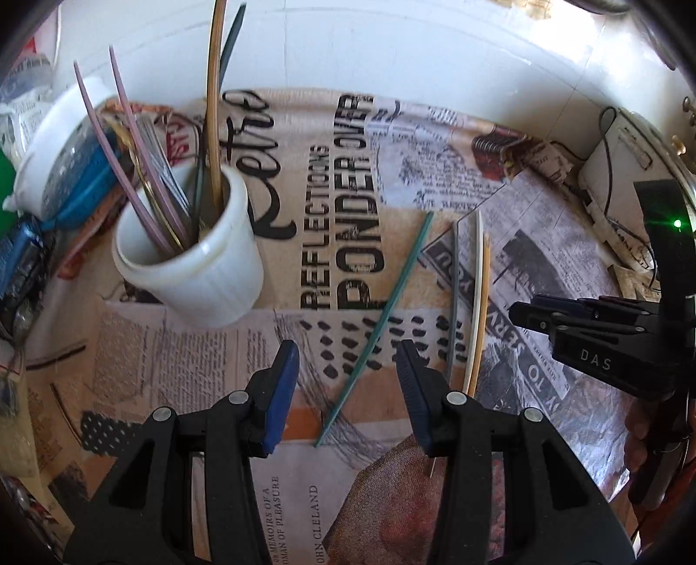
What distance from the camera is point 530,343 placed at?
0.674 feet

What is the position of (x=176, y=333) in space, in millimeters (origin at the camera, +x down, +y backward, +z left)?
(43, -182, 140)

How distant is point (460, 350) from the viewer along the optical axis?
0.653 ft

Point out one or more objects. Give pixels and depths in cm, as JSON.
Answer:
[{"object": "green chopstick", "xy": [383, 317], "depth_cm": 20.3}, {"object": "tan stick", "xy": [213, 109], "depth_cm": 11.9}, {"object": "white cup", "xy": [195, 261], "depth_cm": 11.3}]

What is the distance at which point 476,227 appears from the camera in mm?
263

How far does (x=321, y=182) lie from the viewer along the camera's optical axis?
26.9cm

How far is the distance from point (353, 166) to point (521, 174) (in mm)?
274

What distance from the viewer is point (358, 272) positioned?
0.732 feet

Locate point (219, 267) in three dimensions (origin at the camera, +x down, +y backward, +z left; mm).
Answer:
(-7, -131, 69)

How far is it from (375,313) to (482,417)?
0.144 metres

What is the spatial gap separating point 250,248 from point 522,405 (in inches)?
9.91

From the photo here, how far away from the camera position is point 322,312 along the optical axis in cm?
20.4

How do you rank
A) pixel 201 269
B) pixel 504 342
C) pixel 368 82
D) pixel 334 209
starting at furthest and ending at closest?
pixel 368 82
pixel 334 209
pixel 504 342
pixel 201 269

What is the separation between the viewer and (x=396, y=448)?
16.1cm

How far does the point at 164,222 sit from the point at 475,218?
0.959 feet

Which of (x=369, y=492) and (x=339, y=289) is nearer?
(x=369, y=492)

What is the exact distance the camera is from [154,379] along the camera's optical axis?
0.529 ft

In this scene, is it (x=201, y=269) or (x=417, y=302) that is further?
(x=417, y=302)
